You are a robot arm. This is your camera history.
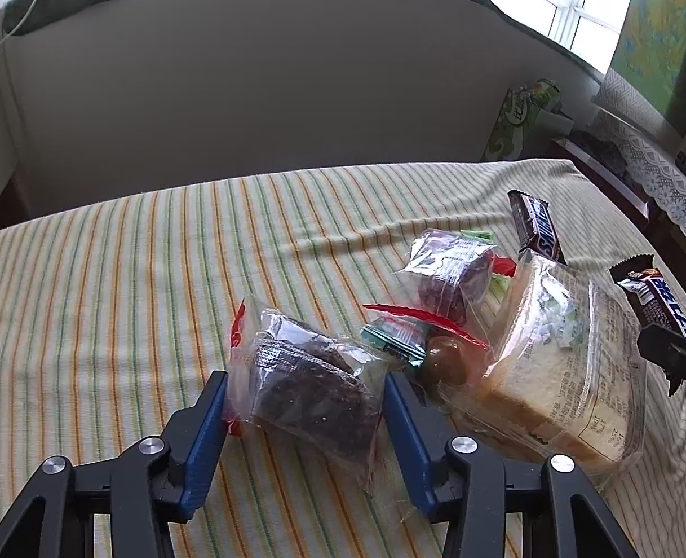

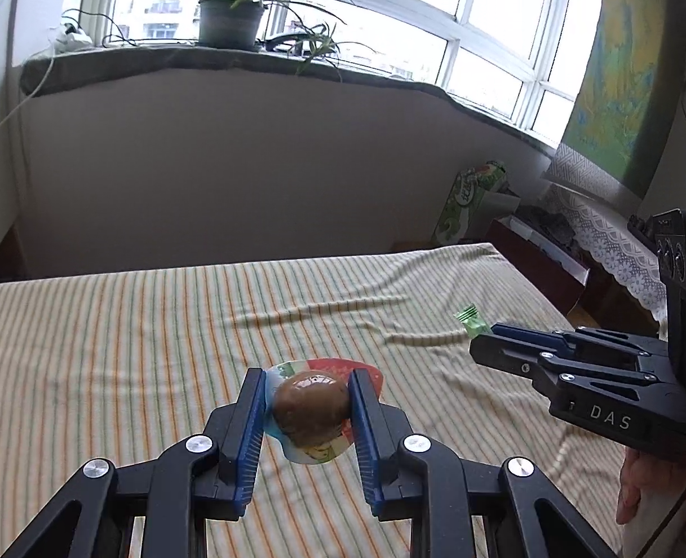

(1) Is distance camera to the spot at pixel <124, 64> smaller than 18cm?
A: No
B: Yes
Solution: A: No
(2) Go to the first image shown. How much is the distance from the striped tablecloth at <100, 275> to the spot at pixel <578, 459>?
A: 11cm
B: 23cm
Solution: B: 23cm
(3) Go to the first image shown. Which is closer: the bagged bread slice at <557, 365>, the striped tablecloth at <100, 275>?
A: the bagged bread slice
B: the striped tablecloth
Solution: A: the bagged bread slice
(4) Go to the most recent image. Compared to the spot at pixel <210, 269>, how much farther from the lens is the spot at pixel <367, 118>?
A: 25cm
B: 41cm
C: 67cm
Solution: B: 41cm
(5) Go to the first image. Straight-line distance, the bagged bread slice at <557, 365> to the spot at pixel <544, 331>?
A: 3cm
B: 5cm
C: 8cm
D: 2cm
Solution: D: 2cm
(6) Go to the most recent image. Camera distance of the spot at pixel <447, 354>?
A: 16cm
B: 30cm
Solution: B: 30cm
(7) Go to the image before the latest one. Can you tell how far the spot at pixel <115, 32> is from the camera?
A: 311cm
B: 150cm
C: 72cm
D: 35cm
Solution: D: 35cm
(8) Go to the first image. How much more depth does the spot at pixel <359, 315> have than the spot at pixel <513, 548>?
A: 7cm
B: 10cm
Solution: A: 7cm
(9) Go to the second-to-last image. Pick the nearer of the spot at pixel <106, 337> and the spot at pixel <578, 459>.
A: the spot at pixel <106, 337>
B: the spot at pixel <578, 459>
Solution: B: the spot at pixel <578, 459>
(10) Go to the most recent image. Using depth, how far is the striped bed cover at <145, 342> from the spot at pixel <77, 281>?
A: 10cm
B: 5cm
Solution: A: 10cm
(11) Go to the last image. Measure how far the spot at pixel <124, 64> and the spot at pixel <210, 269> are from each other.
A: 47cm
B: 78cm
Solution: A: 47cm
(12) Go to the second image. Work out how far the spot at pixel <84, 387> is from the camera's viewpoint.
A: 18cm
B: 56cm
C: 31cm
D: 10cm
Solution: A: 18cm
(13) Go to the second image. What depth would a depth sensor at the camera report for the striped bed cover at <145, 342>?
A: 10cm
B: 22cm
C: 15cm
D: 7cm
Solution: B: 22cm
